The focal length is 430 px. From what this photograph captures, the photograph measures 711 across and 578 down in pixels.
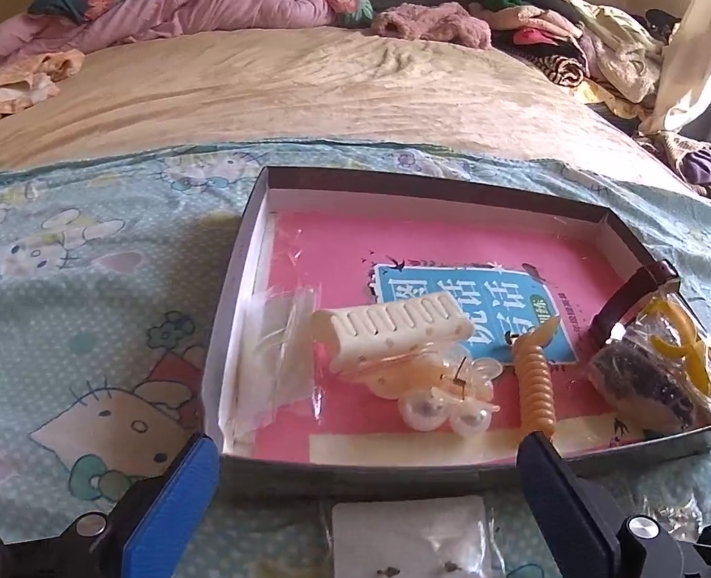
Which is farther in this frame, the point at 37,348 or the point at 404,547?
the point at 37,348

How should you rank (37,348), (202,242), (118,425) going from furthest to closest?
(202,242) > (37,348) > (118,425)

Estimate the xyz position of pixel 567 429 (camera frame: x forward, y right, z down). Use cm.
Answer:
(19.6, 11.1, 7.2)

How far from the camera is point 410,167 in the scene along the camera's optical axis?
41.0 centimetres

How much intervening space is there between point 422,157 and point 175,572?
41.2 cm

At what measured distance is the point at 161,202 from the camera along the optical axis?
31.6 centimetres

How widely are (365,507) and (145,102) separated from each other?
63.0cm

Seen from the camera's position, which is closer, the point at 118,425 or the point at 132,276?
the point at 118,425

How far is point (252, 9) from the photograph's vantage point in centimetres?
113.3

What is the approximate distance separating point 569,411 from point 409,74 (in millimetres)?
756

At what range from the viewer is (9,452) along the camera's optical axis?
0.143 meters

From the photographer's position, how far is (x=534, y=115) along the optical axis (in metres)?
0.708

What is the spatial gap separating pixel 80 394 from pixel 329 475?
0.465 feet

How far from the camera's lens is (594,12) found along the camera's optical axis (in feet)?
4.748

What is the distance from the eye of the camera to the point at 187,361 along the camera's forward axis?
209mm

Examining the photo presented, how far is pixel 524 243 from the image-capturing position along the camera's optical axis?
32.9cm

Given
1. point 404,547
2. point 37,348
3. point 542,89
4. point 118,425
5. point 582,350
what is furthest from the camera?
point 542,89

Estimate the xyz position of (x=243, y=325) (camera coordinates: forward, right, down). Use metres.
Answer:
(0.215, -0.058, 0.018)

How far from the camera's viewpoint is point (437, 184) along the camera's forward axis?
1.050 feet

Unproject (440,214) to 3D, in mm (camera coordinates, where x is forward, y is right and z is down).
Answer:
(329, 66, -59)

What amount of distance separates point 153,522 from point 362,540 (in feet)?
0.323

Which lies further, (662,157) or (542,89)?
(662,157)

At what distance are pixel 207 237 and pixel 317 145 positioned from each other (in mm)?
190
